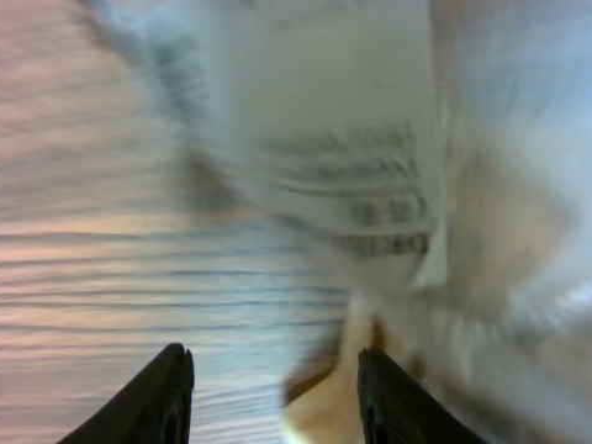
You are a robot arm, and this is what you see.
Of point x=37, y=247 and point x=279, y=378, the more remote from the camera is point x=279, y=378.
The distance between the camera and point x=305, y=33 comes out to 4.0in.
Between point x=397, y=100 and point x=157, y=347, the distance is 4.5in.
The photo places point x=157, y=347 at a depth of 5.5in.
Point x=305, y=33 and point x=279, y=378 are 4.6in apart.
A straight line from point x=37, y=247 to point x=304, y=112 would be 3.6in long.
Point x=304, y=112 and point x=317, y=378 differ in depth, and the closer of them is point x=304, y=112.
